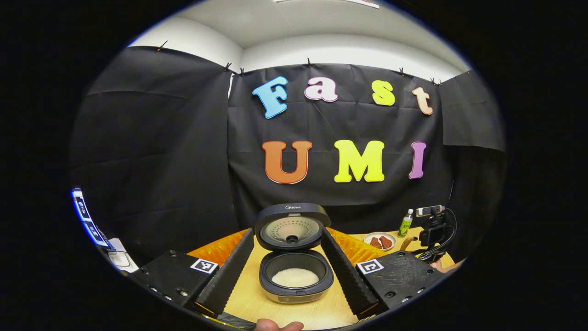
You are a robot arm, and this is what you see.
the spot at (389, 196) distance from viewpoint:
76.7 centimetres.
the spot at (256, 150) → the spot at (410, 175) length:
102.7 centimetres.
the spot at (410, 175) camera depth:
72.2 centimetres.
